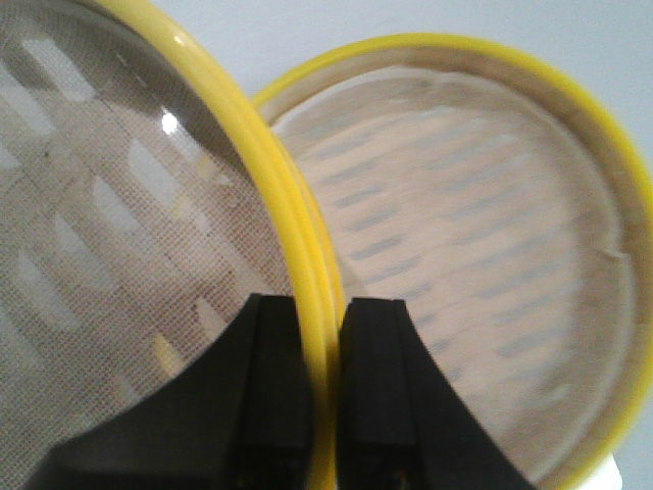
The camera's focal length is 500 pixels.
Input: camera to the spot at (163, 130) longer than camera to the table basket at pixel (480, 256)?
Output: nope
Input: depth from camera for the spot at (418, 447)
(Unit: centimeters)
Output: The camera is 7.2 centimeters from the spot at (418, 447).
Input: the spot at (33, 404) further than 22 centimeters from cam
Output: nope
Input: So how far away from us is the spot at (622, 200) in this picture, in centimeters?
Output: 22.9 centimeters from the camera.
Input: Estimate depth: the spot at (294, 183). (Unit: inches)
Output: I'd say 3.9 inches.
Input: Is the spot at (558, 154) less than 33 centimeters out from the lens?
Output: yep
